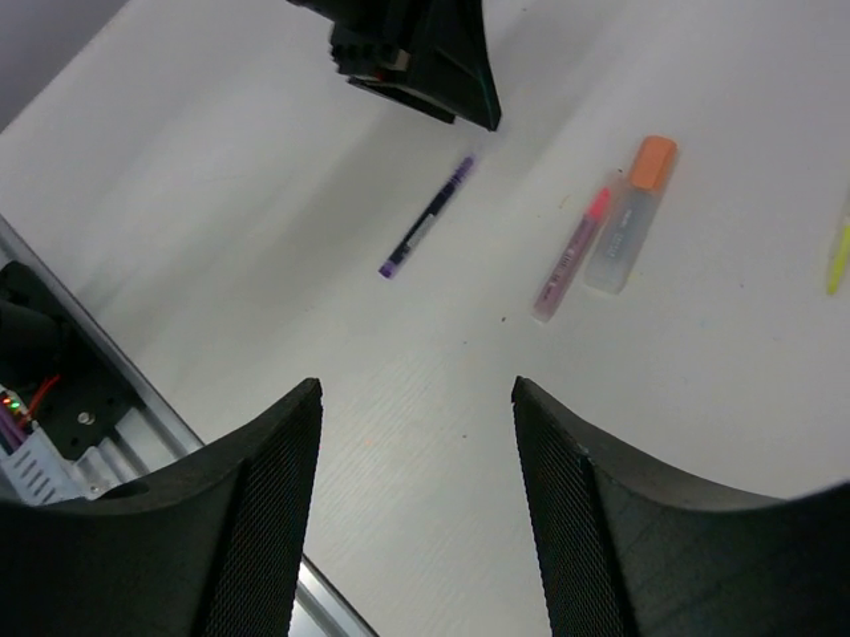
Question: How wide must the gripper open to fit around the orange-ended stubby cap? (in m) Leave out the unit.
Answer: 0.024

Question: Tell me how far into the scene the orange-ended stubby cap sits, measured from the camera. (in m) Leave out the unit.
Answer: 0.350

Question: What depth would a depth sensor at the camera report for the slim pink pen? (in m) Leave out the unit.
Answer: 0.343

